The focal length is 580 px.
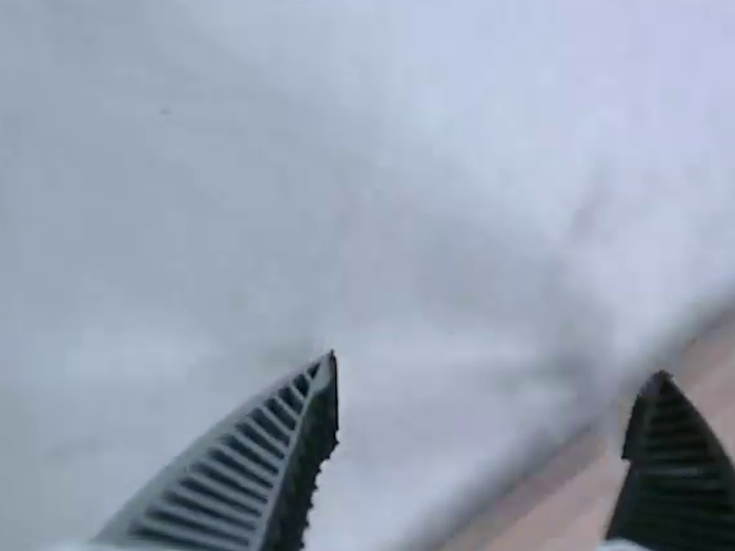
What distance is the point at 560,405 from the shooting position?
0.127 meters

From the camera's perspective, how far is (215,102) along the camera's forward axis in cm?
11.1

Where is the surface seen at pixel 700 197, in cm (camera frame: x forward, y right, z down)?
(11.5, 6.6, -1.6)

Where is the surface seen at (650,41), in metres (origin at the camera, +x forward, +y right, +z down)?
(0.107, 0.053, -0.043)

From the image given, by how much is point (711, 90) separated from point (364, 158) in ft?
0.220

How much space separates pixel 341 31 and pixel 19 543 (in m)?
0.135

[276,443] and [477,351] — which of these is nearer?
[276,443]

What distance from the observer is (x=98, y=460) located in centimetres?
13.1

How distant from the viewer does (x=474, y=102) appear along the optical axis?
110mm

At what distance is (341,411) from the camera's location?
5.01 inches

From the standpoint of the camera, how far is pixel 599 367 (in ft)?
0.408

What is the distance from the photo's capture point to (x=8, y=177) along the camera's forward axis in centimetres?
11.5

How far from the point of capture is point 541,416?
12.7cm

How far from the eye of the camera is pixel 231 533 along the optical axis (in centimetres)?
8.2

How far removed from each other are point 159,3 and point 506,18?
6.3 centimetres

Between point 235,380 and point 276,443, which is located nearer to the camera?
point 276,443

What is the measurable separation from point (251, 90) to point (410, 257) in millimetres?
45

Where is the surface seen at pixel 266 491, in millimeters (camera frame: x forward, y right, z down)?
(89, -15, 33)

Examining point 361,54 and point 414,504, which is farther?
point 414,504

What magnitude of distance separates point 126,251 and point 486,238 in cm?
7.3

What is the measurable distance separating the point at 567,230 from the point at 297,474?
0.229 feet
